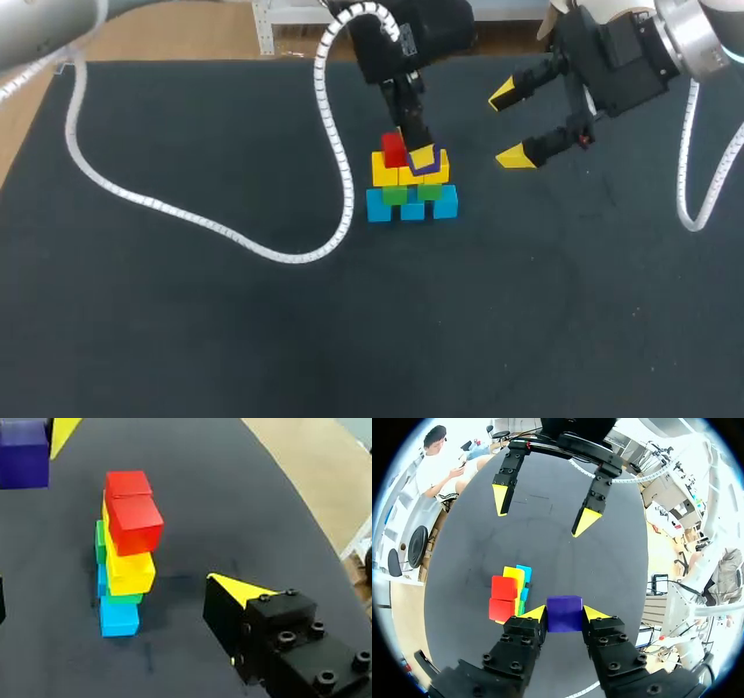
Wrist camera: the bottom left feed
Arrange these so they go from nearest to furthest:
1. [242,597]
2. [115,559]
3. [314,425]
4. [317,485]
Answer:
[242,597] < [115,559] < [317,485] < [314,425]

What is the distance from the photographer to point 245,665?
0.273 ft

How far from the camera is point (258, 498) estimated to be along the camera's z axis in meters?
0.430

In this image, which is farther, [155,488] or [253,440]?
[253,440]

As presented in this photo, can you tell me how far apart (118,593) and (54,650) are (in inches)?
3.37

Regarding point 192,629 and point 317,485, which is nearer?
point 192,629

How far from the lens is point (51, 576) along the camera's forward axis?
265 millimetres

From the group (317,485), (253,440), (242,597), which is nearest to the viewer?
(242,597)

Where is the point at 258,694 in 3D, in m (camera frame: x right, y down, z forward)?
(0.077, 0.136, 0.246)

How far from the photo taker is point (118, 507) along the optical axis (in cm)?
19.0

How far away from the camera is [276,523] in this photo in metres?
0.401

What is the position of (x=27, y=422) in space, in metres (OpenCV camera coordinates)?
(-0.094, -0.078, 0.133)

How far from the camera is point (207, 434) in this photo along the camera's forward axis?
524 mm

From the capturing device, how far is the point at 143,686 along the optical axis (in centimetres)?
22.8

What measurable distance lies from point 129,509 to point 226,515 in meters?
0.220

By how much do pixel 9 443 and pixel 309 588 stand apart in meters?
0.353

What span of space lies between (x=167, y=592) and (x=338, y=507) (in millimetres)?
2009

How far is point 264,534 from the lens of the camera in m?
0.382

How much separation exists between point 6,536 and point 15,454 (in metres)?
0.189

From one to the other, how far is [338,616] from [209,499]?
0.816ft

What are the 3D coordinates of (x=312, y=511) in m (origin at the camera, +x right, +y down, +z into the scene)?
(0.880, -0.253, 1.769)

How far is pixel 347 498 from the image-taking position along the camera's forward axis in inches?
78.50

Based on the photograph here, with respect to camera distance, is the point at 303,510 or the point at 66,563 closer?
the point at 66,563
